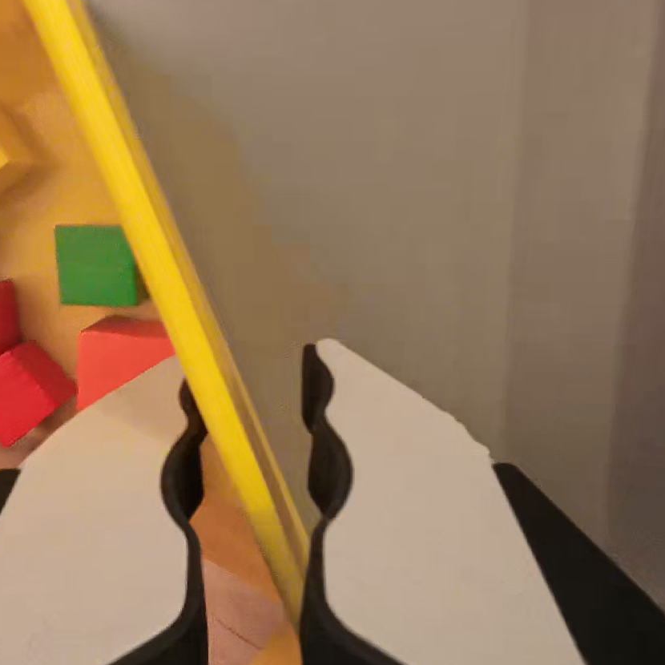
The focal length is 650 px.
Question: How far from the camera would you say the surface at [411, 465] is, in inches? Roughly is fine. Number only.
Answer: 4

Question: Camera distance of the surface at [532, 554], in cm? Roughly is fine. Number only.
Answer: 8

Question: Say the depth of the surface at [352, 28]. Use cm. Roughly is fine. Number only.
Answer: 18

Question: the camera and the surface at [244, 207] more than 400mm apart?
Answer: No.

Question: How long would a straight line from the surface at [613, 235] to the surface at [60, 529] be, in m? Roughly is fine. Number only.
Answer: 0.17

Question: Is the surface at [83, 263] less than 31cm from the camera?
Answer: Yes.

